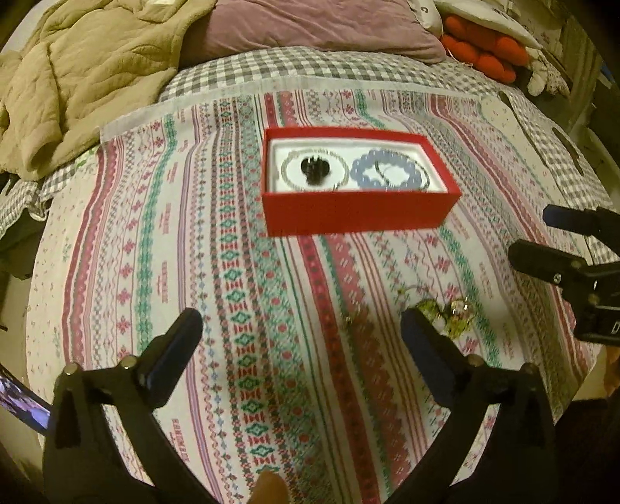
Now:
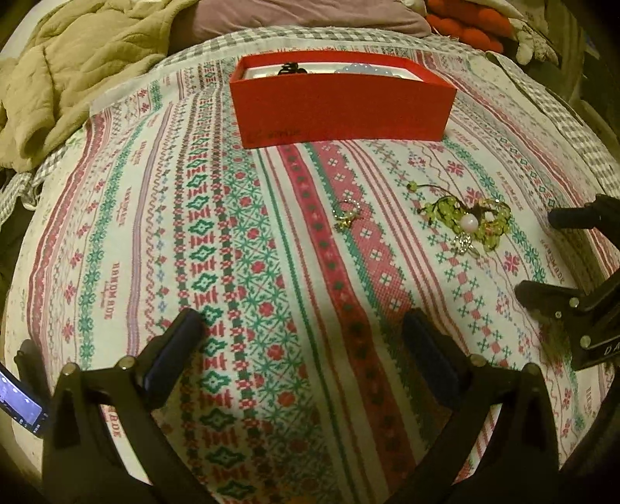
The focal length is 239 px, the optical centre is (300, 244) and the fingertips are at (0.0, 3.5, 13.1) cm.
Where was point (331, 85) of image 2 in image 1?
[347, 199]
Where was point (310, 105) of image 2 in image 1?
[329, 212]
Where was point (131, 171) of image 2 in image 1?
[161, 241]
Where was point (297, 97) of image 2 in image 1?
[317, 207]
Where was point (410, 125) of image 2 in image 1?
[414, 218]
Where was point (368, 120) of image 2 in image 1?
[377, 218]
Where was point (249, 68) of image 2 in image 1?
[272, 141]
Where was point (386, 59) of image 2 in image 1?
[402, 136]
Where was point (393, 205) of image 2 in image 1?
[385, 307]
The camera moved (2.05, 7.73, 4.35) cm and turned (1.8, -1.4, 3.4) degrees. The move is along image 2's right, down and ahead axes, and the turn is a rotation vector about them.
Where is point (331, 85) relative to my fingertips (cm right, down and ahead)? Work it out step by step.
Match in image 1: (347, 199)
Lens distortion: too large to triangulate
Depth by eye ≈ 13.6 cm
Right of the camera ≈ 2.1 cm
Down from the camera ≈ -10.9 cm
Offset = (right, down, depth) − fingertips = (2.1, -10.9, 13.6) − (0.0, 3.5, 13.1) = (2.1, -14.4, 0.5) cm
Between the fingers? no
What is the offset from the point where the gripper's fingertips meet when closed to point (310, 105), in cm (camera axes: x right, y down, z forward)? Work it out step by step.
Match in image 1: (329, 212)
Lens distortion: too large to triangulate
Depth by eye ≈ 14.9 cm
Right of the camera ≈ 0.7 cm
Down from the camera ≈ -9.8 cm
Offset = (right, down, depth) − fingertips = (0.7, -9.8, 14.9) − (0.0, 3.5, 13.1) = (0.7, -13.3, 1.8) cm
Between the fingers? no
